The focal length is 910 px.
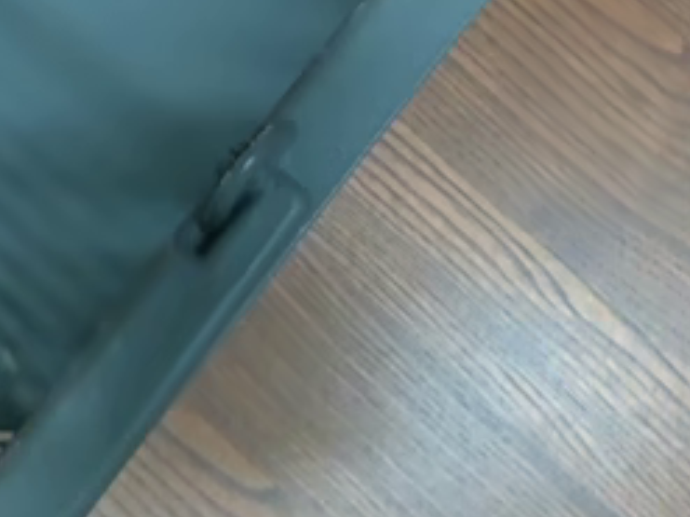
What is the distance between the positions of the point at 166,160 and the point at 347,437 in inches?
5.84

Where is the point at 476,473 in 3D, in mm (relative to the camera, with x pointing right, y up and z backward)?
(59, -96, -417)

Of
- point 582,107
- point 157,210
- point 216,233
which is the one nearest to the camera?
point 216,233

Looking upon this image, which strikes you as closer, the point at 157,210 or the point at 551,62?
the point at 157,210

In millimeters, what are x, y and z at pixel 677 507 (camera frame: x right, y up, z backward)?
(150, -112, -419)

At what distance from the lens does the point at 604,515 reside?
0.417 m

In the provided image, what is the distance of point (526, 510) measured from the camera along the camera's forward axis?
1.366ft

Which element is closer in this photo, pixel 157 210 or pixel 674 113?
pixel 157 210

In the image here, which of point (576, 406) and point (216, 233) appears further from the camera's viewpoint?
point (576, 406)

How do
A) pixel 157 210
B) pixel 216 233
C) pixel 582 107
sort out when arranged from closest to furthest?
1. pixel 216 233
2. pixel 157 210
3. pixel 582 107

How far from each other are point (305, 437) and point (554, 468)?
0.371 ft

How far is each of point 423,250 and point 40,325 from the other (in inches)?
6.83

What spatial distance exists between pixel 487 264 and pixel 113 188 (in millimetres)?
173

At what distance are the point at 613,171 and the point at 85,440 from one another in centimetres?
34.2

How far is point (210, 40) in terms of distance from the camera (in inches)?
15.84

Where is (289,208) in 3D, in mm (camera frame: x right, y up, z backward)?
(-9, 8, -143)

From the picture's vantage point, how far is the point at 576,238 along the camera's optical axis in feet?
1.396

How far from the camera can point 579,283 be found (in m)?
0.424

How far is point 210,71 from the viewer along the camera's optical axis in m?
0.402

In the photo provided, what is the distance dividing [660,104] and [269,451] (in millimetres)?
245

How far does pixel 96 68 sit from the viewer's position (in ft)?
1.310

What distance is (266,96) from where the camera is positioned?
403mm

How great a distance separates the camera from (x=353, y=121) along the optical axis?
146 millimetres
